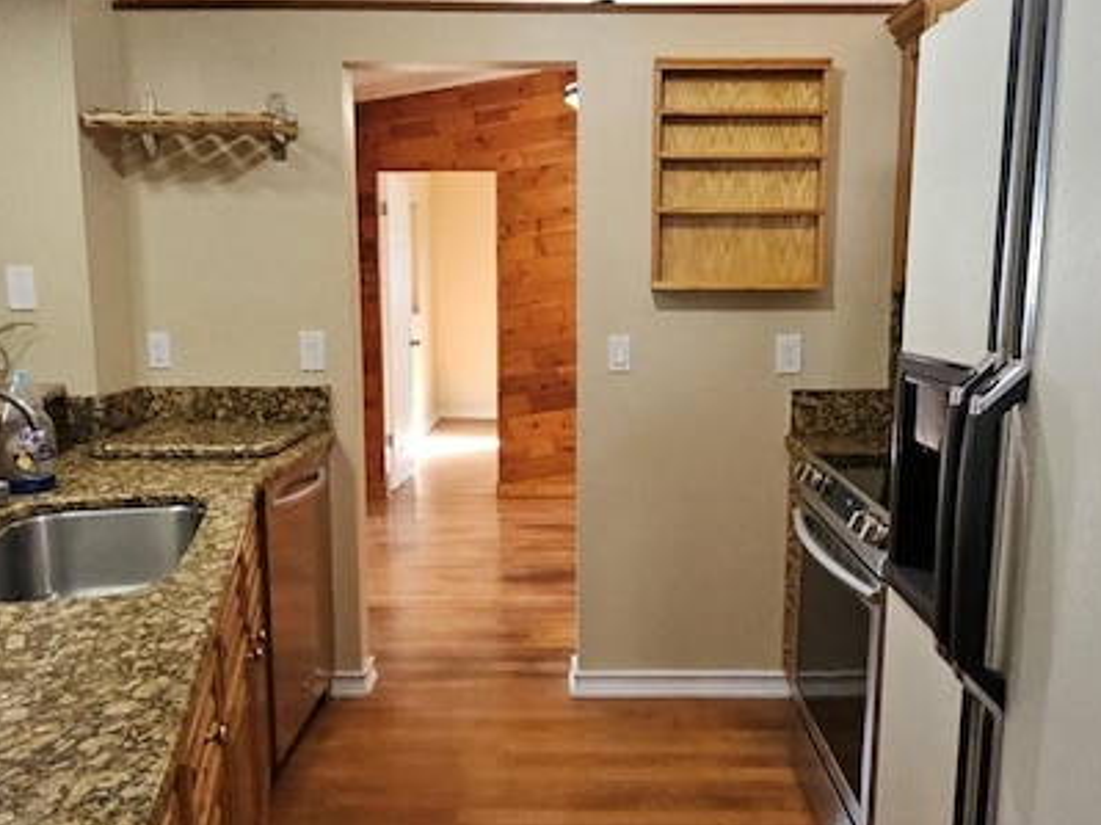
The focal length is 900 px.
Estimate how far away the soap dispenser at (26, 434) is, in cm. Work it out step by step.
Endpoints: (13, 387), (24, 494)
Physical span ≈ 25.1 cm
Span in pixels = √((24 − 13)² + (494 − 387)²) = 108 px
Depth = focal length × physical span / span in pixels = 900 × 25.1 / 108 = 209.2 cm
